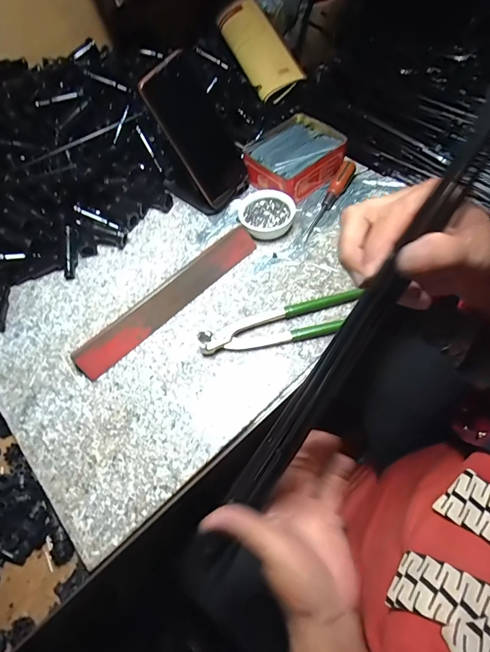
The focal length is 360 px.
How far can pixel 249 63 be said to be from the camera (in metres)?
0.621

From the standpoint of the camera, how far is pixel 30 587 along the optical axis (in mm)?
331

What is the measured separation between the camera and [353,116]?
578mm

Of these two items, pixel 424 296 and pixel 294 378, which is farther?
pixel 294 378

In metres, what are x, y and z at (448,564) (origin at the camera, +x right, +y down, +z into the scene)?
(0.134, 0.158, 0.239)

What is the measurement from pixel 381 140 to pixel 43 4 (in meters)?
0.553

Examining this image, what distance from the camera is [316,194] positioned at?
522 millimetres

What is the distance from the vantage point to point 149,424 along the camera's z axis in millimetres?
374

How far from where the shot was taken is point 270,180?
501mm

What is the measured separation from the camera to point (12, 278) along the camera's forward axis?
48.3 cm

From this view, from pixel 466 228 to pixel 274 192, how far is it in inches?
12.52

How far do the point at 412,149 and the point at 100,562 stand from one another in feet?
2.056

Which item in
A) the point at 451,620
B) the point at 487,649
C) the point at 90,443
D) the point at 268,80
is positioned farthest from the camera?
the point at 268,80

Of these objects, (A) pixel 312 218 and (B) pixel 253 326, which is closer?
(B) pixel 253 326

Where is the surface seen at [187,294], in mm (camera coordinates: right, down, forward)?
(-71, -39, 449)

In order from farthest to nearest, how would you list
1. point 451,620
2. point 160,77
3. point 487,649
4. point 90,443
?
point 160,77 > point 90,443 > point 451,620 > point 487,649

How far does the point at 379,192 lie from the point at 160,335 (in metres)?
0.362

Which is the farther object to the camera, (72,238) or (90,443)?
(72,238)

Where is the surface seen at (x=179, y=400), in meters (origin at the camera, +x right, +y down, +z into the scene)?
(-0.070, 0.080, 0.386)

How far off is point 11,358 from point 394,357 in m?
0.463

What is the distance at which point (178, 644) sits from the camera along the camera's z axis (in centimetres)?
76.7

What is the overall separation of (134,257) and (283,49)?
1.471ft

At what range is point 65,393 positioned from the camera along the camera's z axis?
0.402 metres
